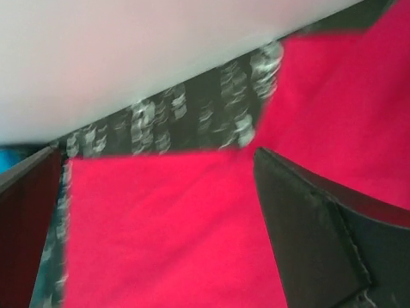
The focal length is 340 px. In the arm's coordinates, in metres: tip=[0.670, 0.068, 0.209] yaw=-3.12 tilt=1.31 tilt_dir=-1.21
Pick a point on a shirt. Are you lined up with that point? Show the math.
Shirt: pixel (165, 245)
Going straight down, the gripper lands at: (340, 175)
Gap right in the image: about -0.227 m
Gap up in the image: about -0.068 m
Image right, in the arm's axes = (cos(yaw), sin(yaw)) = (cos(-3.12), sin(-3.12)) = (-1.000, -0.022)
Image up, in the arm's axes = (-sin(yaw), cos(yaw)) = (0.022, -1.000)
Move = gap right * image right + gap up * image up = -0.227 * (-1.000, -0.022) + (-0.068) * (0.022, -1.000) = (0.226, 0.073) m
Target = tip + move = (0.670, 0.068) + (0.226, 0.073) = (0.896, 0.141) m
Distance to move = sqrt(0.226^2 + 0.073^2) = 0.237 m
Lined up (within 0.02 m)? 0.237 >= 0.02, so no
